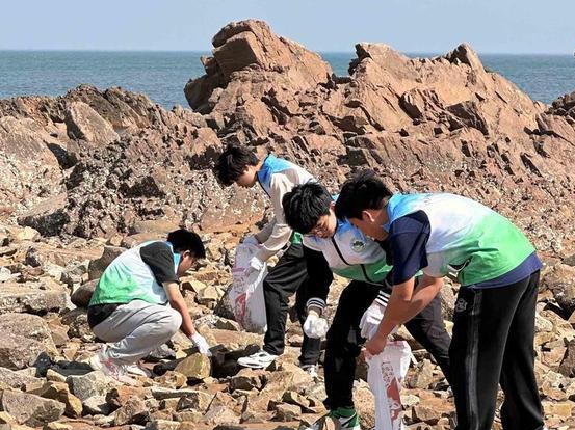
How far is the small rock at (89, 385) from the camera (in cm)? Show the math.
Edges: (69, 389), (105, 379)
Physical span ≈ 23.2 cm
Apparent span = √((105 − 69)² + (389 − 379)²) = 37 px
Focal length ≈ 2580 px
Distance from the camera = focal length × physical span ÷ apparent span = 2580 × 23.2 ÷ 37 = 1617.7 cm
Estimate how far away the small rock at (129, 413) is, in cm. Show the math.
Edges: (113, 413), (149, 413)
Physical span ≈ 20.6 cm
Apparent span = 149 − 113 = 36 px
Distance from the camera = focal length × physical span ÷ apparent span = 2580 × 20.6 ÷ 36 = 1476.3 cm
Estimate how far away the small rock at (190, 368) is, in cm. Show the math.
Edges: (174, 367), (211, 367)
Physical span ≈ 24.8 cm
Apparent span = 211 − 174 = 37 px
Distance from the camera = focal length × physical span ÷ apparent span = 2580 × 24.8 ÷ 37 = 1729.3 cm
